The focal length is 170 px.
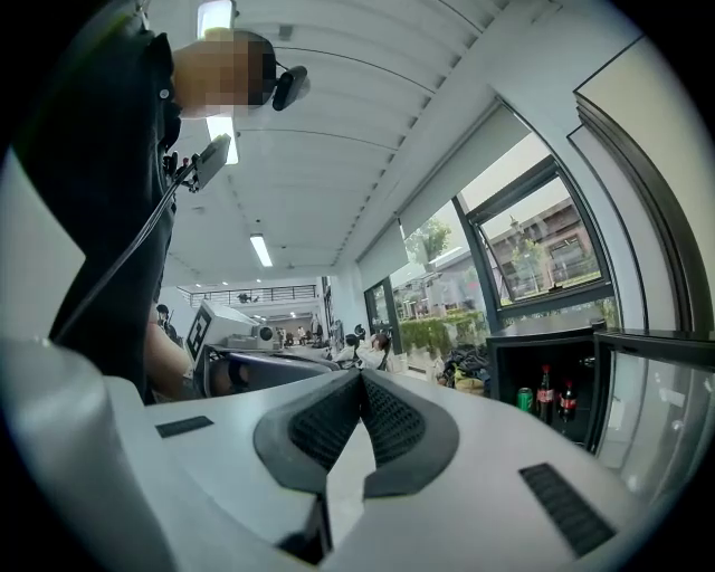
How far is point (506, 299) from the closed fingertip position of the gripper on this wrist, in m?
1.507

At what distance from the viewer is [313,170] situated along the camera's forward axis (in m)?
1.634

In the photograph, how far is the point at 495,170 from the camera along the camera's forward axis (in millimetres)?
956

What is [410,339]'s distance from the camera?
228.5 cm

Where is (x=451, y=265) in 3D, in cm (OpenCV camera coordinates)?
(92.9, -21.8, 158.1)

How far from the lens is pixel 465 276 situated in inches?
56.82

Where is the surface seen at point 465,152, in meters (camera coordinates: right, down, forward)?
(0.923, -1.183, 1.104)

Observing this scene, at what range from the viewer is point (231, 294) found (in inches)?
147.57

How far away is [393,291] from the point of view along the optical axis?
261.5 centimetres

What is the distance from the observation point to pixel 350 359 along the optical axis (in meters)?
2.254

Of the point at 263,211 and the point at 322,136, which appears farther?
the point at 263,211

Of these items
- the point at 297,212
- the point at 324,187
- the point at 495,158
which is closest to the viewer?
the point at 495,158

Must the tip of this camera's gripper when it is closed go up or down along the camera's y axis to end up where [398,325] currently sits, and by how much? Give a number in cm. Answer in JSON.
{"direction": "down", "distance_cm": 54.8}

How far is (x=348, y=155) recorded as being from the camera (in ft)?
5.009

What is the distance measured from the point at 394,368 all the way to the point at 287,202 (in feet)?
8.916

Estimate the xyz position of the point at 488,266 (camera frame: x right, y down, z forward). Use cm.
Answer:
(103.4, -16.4, 116.0)

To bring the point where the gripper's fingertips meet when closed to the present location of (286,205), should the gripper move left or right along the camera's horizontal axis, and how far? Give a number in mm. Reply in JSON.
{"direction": "left", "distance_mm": 1003}

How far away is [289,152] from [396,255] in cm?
177.5

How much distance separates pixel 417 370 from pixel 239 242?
11.558ft

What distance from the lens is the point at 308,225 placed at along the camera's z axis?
261.7 cm

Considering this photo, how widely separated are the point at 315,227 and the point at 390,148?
1704mm

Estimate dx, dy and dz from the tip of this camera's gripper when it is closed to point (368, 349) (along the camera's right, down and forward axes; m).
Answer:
(0.102, 0.709, 1.876)

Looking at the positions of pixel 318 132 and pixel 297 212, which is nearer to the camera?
pixel 318 132

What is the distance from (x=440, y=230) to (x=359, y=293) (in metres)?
2.169

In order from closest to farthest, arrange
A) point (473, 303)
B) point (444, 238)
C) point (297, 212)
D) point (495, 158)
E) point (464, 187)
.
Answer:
point (495, 158) → point (464, 187) → point (473, 303) → point (444, 238) → point (297, 212)

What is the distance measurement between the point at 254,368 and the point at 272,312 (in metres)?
4.396
